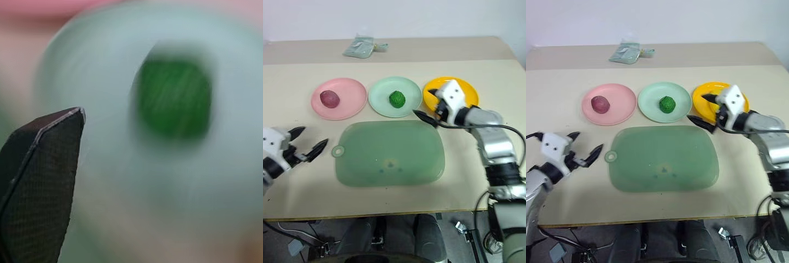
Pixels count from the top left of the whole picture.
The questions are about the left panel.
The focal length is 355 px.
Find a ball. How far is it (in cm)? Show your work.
Position in the image: (173, 96)
Endpoints: (173, 56), (173, 140)
Apparent size = 140 - 56 = 84 px
Actual size ≈ 5.2 cm
Depth = focal length · actual size / apparent size = 355 · 5.2 / 84 = 22.0 cm
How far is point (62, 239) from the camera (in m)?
0.082
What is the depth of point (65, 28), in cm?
25.1
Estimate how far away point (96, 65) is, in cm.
24.7
